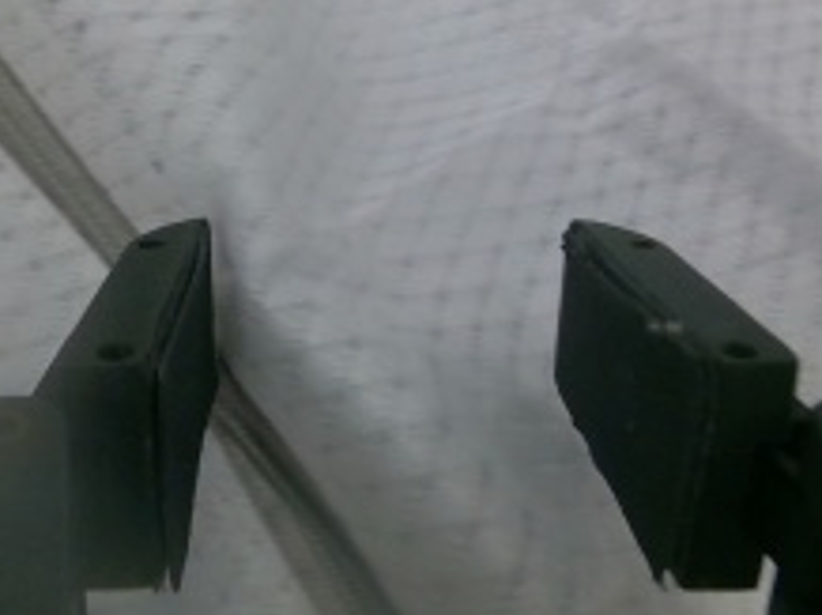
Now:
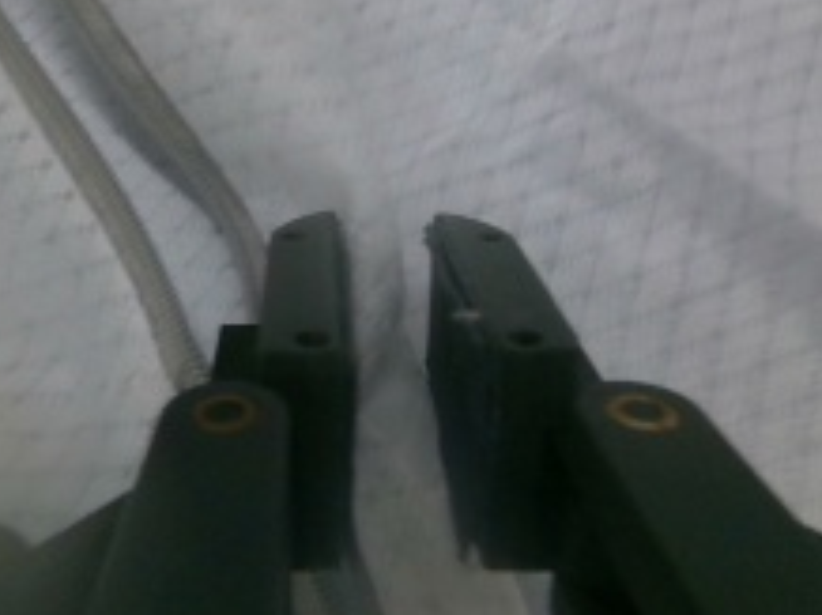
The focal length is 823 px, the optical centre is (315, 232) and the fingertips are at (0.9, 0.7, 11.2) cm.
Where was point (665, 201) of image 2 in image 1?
[731, 176]
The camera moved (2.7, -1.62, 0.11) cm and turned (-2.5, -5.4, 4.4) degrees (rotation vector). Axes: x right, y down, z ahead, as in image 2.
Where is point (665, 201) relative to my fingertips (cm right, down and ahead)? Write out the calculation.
Match in image 1: (731, 176)
Lens distortion: small
With the camera's turn undone = (731, 176) rotated by (2.5, 5.4, -4.4) degrees = (828, 99)
Parallax in x = 828 − 665 = 163 px
Pixels from centre = 828 − 315 = 513 px
Depth = (focal length × move right − pixels from centre × move ahead) ÷ parallax = (823 × 2.7 − 513 × 0.11) ÷ 163 = (2222.1 − 56.43) ÷ 163 = 2165.67 ÷ 163 = 13.3 cm
Right of the camera = (x − centre x) × depth ÷ focal length = (665 − 315) × 13.3 ÷ 823 = 5.7 cm
Down from the camera = (y − centre y) × depth ÷ focal length = (201 − 232) × 13.3 ÷ 823 = -0.5 cm
From the fingertips = (right, down, depth) − fingertips = (5.7, -0.5, 13.3) − (0.9, 0.7, 11.2) = (4.8, -1.2, 2.1) cm
Would the fingertips close on that exact spot? no
